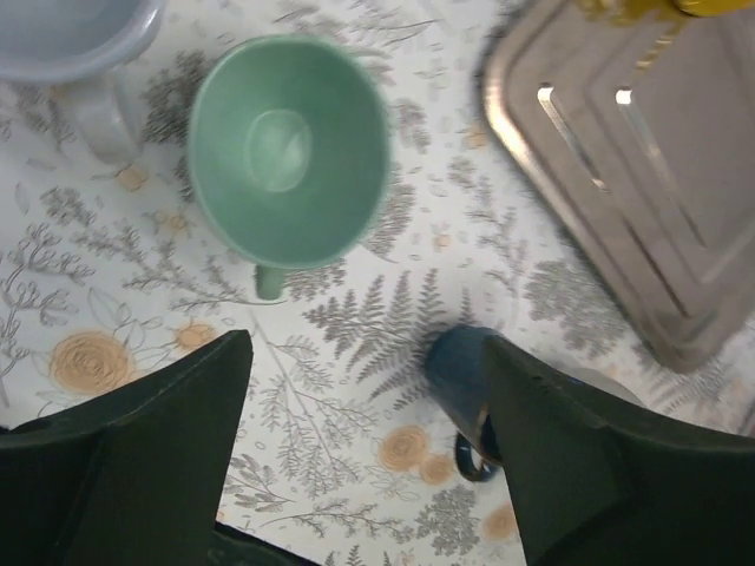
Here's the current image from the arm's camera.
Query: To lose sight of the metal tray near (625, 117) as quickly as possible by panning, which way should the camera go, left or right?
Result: left
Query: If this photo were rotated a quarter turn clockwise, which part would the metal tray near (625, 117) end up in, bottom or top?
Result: bottom
